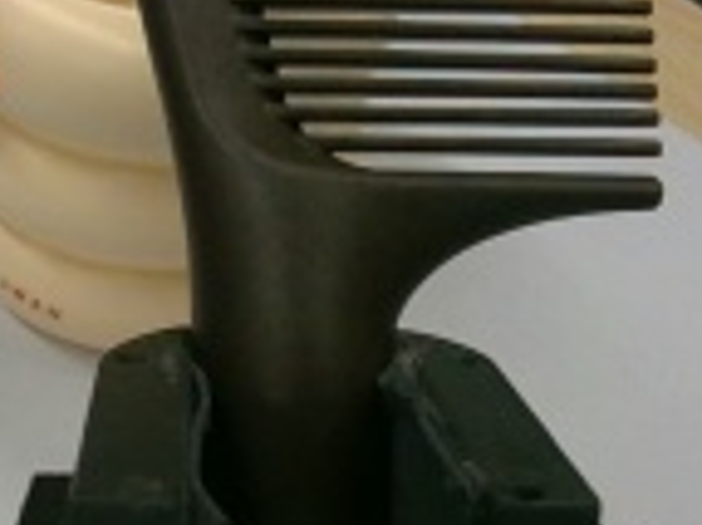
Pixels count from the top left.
From where this photo was taken, how far away is the comb at pixel (390,41)?

99 mm.

depth of pixel (247,444)

93 mm.

